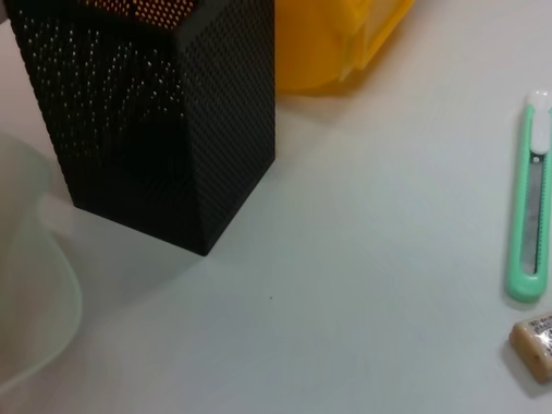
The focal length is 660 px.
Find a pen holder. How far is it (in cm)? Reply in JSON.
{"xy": [154, 89], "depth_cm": 22.4}
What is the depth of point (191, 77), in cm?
21.9
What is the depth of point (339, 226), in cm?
29.6
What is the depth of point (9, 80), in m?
0.363
